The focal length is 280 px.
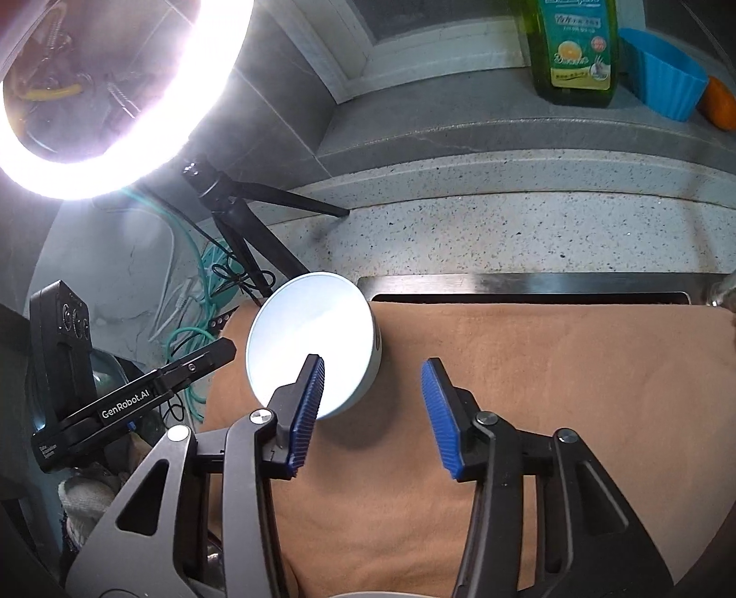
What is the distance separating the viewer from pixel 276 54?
0.219 meters

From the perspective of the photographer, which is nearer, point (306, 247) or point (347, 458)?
point (347, 458)

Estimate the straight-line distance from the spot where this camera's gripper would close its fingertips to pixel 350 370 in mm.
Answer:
39

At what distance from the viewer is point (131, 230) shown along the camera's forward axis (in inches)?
14.60

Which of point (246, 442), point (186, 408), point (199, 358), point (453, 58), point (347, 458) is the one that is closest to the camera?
point (246, 442)

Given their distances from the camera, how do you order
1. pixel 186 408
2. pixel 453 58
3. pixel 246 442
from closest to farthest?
1. pixel 246 442
2. pixel 453 58
3. pixel 186 408

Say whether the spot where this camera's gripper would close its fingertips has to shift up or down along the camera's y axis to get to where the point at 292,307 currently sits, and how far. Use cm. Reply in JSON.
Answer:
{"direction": "up", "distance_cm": 2.3}

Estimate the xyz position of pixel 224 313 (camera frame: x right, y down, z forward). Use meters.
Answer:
(-0.220, 0.036, 0.395)

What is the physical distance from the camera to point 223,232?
241 millimetres

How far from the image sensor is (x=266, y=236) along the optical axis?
22.8 centimetres

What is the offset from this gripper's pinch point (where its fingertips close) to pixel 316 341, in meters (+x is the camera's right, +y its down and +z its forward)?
(-0.035, -0.002, 0.057)

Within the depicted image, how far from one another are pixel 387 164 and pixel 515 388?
0.803 ft

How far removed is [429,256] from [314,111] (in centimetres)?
21.9

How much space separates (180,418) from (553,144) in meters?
0.630

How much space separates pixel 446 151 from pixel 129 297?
0.543 meters

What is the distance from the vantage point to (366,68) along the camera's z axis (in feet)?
0.889

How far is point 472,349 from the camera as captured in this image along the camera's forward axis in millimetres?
191

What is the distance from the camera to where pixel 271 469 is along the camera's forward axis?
0.062 metres

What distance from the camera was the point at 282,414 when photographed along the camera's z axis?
80 mm

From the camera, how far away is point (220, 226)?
9.12 inches

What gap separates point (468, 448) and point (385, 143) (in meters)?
0.267

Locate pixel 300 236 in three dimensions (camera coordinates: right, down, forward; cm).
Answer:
(-9.3, -7.4, 38.1)

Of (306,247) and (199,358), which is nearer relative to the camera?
(199,358)

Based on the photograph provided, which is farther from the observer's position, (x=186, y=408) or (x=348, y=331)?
(x=186, y=408)

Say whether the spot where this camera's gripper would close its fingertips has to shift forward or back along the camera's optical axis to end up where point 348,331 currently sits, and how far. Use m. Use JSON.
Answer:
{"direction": "forward", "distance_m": 0.048}

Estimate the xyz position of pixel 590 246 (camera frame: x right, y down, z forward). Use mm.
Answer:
(208, -40, 199)

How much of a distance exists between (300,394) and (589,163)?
294mm
